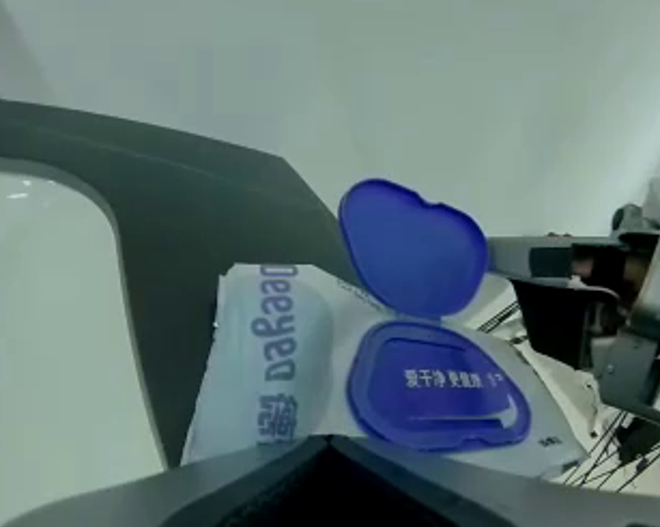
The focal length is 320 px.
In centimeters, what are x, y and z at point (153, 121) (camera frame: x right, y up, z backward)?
(-16.0, 13.2, -26.3)

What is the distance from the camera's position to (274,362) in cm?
11.0

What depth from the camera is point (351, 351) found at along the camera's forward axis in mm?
129

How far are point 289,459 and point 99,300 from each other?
0.108 meters

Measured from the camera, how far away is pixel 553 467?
0.130m

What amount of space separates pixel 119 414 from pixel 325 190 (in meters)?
0.383

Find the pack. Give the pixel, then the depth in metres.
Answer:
(271, 362), 0.110 metres

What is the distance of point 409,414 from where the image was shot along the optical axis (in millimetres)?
118

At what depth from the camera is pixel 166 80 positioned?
24.5 cm

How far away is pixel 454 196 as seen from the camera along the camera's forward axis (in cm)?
62.9

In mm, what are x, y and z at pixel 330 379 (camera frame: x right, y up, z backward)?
(0, -43, -115)

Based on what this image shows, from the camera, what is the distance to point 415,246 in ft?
0.634

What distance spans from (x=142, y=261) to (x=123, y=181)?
7.4cm

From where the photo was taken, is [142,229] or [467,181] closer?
[142,229]

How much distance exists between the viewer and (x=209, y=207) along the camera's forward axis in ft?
0.691

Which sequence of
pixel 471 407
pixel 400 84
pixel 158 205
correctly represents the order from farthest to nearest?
pixel 400 84, pixel 158 205, pixel 471 407

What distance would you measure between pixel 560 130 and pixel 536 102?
0.202 metres
